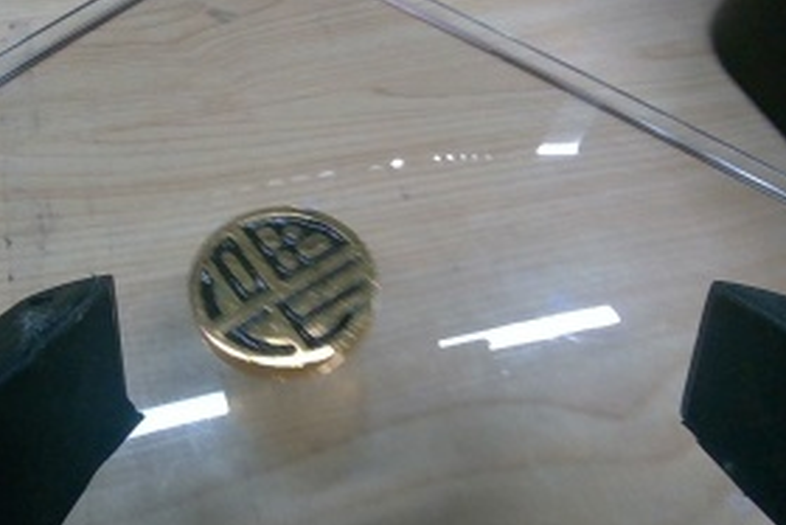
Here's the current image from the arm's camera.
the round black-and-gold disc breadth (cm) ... 3.1
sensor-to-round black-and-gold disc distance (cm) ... 10.8
